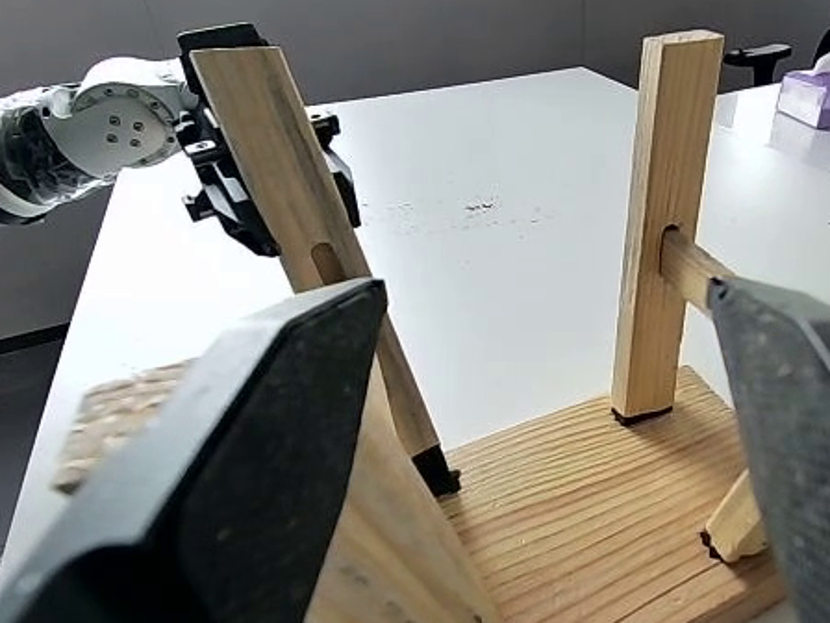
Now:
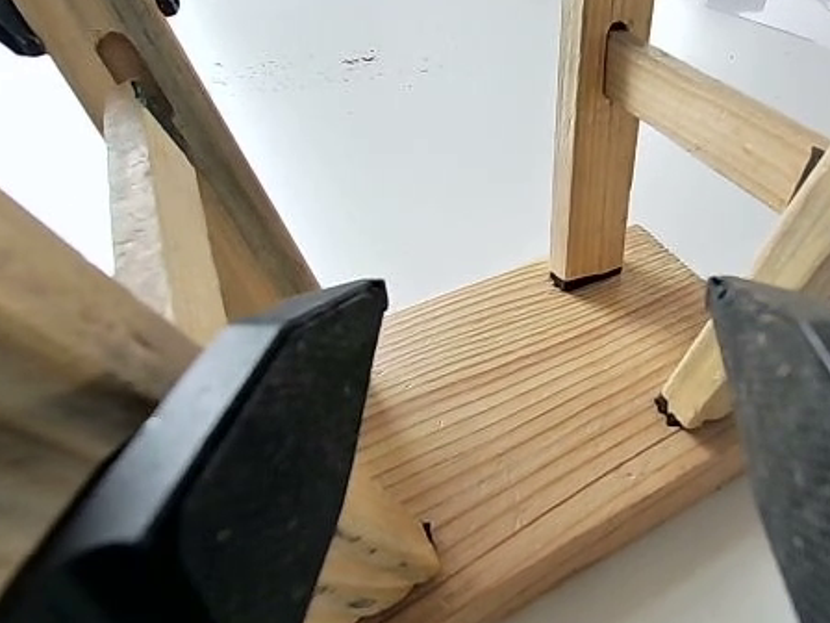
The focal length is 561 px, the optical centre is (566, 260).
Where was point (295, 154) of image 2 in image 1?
[417, 302]
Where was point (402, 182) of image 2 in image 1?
[505, 340]
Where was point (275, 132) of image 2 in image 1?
[403, 277]
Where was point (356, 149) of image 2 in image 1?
[469, 300]
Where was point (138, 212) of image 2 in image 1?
hidden
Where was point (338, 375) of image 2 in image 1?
on the gripper
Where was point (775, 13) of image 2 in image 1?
out of view
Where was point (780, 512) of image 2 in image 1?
on the gripper
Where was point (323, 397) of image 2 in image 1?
on the gripper
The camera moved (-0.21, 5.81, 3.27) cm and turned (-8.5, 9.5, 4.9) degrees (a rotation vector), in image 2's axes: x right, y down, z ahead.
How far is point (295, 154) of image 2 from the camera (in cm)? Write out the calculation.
Match in image 1: (417, 302)
Lens distortion: small
With the camera's turn undone = (417, 302) rotated by (8.5, -9.5, -4.9) degrees = (313, 236)
Parallax in y = 236 - 154 = 82 px
Pixels from centre = 236 - 260 = -24 px
Depth = (focal length * move down - pixels from centre * move ahead) / parallax = (561 * 5.81 - (-24) * 3.27) / 82 = (3259.41 - (-78.48)) / 82 = 3337.89 / 82 = 40.7 cm
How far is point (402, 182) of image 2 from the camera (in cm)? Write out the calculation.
Match in image 1: (505, 340)
Lens distortion: small
With the camera's turn undone = (505, 340) rotated by (8.5, -9.5, -4.9) degrees = (413, 266)
Parallax in y = 266 - 182 = 84 px
Pixels from centre = 266 - 260 = 6 px
Depth = (focal length * move down - pixels from centre * move ahead) / parallax = (561 * 5.81 - 6 * 3.27) / 84 = (3259.41 - 19.62) / 84 = 3239.79 / 84 = 38.6 cm
